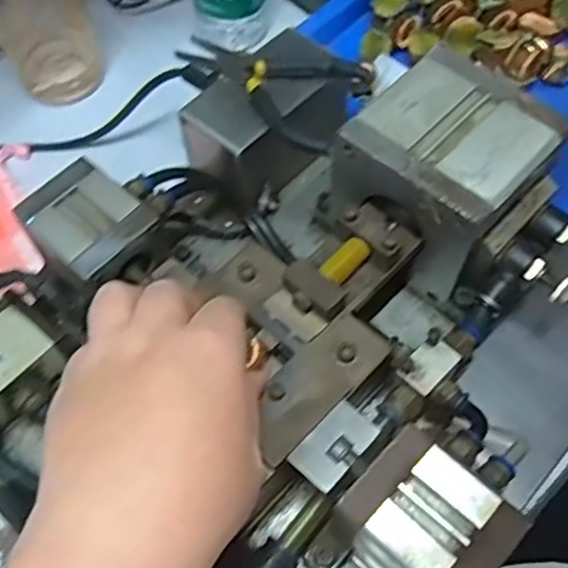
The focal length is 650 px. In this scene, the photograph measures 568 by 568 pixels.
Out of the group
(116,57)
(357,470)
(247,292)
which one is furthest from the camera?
(116,57)

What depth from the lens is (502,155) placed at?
0.35 metres

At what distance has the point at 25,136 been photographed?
0.60m

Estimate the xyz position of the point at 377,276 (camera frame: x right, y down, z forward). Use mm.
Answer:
(51, -3, 358)

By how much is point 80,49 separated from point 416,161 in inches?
13.71

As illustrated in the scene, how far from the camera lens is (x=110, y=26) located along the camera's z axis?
60.9 cm

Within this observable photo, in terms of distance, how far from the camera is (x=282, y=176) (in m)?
0.45

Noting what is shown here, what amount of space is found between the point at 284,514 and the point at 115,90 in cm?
44.2

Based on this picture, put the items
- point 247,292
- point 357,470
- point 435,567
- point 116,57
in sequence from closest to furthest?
point 435,567, point 357,470, point 247,292, point 116,57

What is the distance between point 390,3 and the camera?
573 mm

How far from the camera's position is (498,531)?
0.26m

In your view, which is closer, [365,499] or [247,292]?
[365,499]

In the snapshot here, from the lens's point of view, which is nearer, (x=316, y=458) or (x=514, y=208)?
(x=316, y=458)

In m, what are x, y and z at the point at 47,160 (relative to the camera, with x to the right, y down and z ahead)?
(-0.191, -0.098, 0.526)

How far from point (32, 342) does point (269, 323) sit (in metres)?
0.14

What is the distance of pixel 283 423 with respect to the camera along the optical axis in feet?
0.99

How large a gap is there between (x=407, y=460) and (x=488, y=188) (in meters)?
0.15

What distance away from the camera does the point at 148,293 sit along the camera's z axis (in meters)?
0.28

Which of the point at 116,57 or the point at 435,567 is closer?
the point at 435,567

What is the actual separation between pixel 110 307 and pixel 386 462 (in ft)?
0.44

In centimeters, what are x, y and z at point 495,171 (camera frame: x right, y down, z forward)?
(10.9, -5.7, 34.1)

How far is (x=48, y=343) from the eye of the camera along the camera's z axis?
361 mm
